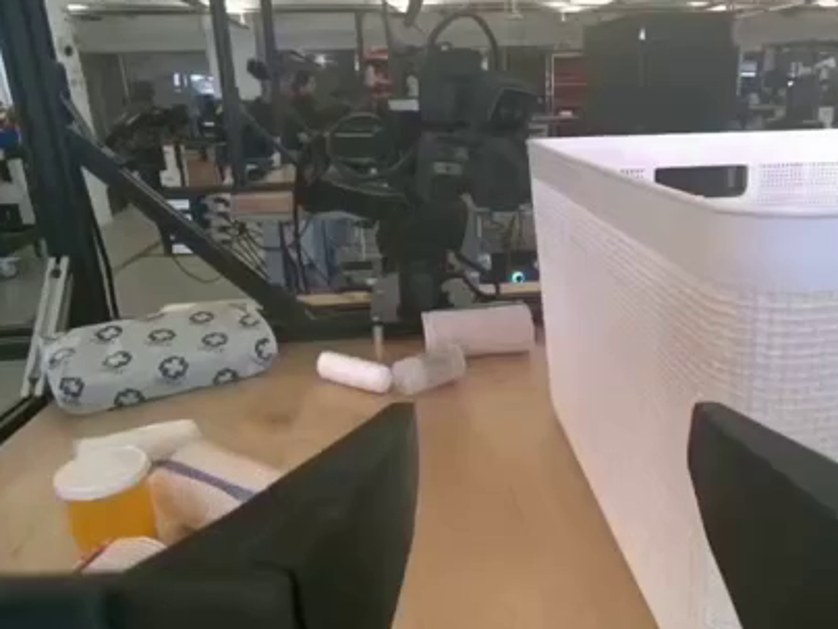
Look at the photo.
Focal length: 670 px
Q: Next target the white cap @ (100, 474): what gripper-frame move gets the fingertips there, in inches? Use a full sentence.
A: Relative to the gripper's fingertips, the white cap @ (100, 474) is positioned 8.9 inches left, 5.6 inches down and 8.2 inches forward.
